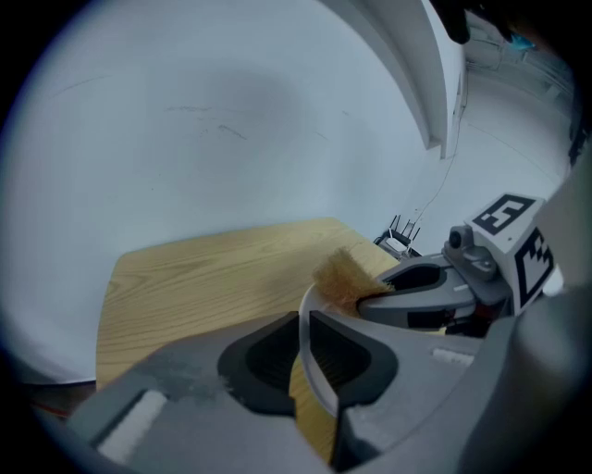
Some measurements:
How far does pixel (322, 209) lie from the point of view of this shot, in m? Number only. 0.445
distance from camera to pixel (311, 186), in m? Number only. 0.368
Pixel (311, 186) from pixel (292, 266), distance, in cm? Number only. 23.2
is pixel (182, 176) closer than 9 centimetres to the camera No
